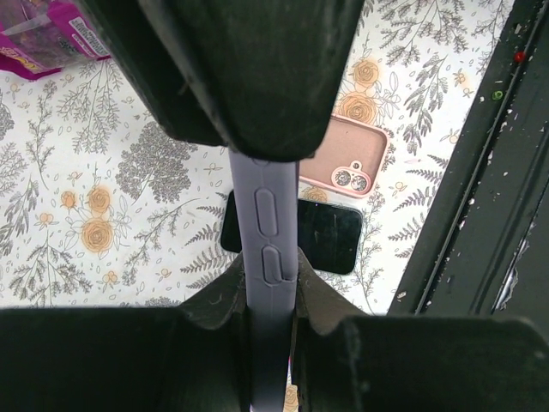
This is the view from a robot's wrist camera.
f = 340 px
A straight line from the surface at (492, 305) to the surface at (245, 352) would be 0.35m long.
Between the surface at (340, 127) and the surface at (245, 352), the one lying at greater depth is the surface at (340, 127).
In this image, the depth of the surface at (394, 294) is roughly 0.35m.
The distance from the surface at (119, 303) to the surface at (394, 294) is 0.31m.
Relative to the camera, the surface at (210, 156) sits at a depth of 0.37m.
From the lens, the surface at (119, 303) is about 0.38m away.
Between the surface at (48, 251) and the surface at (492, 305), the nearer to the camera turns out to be the surface at (492, 305).
